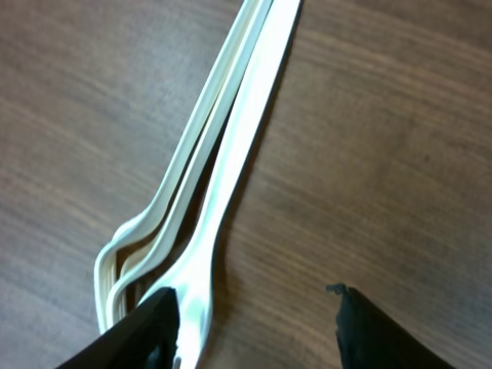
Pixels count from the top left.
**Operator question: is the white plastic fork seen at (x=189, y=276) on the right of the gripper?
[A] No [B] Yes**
[A] No

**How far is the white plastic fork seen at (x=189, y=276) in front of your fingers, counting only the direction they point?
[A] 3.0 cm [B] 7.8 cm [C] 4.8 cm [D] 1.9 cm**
[A] 3.0 cm

